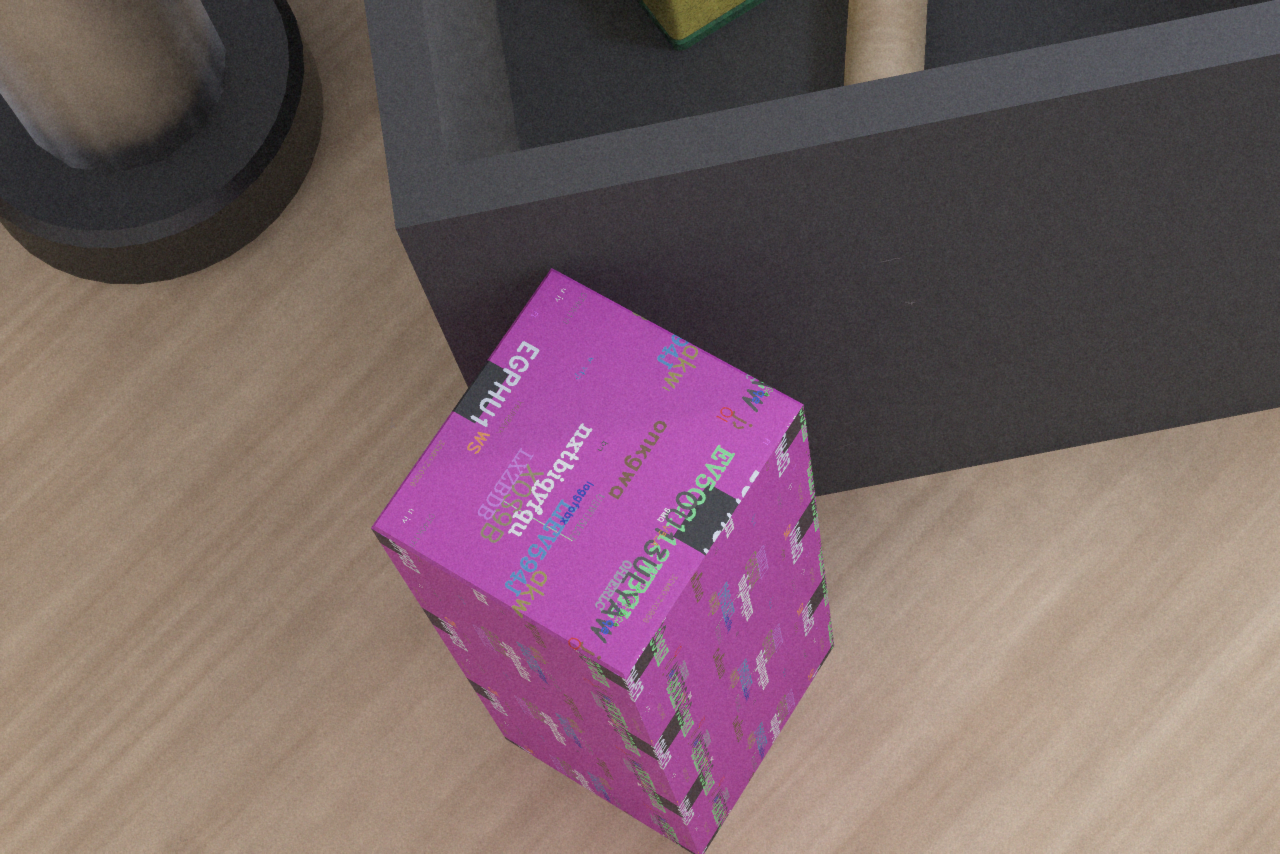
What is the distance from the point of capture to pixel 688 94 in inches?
31.25

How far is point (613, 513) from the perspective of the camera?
1.777ft

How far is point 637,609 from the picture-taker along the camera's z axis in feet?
1.75

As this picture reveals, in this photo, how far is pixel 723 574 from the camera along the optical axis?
1.834 ft

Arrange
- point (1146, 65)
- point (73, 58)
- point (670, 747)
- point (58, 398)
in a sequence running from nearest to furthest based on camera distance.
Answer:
point (1146, 65)
point (670, 747)
point (73, 58)
point (58, 398)

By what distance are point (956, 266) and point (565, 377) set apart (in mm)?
112

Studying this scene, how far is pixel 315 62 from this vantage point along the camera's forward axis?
0.81 meters

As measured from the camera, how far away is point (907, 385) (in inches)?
26.43

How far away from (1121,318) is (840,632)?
0.441 ft

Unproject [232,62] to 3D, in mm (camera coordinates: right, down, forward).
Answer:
(-131, -117, 780)

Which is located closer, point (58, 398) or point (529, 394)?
point (529, 394)

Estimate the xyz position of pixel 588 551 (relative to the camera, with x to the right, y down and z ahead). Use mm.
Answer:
(-11, 28, 539)

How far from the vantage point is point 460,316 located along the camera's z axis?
58.6 centimetres

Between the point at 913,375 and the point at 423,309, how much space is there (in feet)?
0.61

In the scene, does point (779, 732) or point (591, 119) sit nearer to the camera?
point (779, 732)

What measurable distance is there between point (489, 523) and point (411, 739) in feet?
0.65

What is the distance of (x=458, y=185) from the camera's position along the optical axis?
543mm
